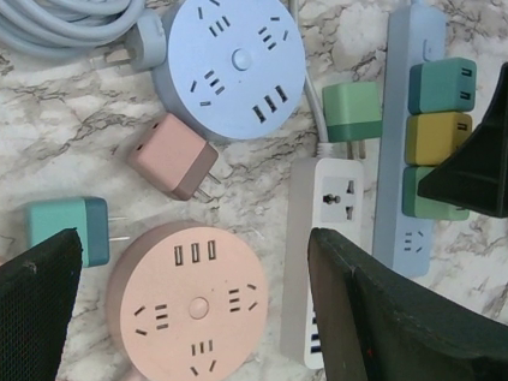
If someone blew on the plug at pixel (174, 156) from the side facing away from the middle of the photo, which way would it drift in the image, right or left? right
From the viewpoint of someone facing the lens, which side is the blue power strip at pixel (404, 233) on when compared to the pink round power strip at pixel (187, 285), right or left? left
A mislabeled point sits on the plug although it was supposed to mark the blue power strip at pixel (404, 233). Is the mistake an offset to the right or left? left
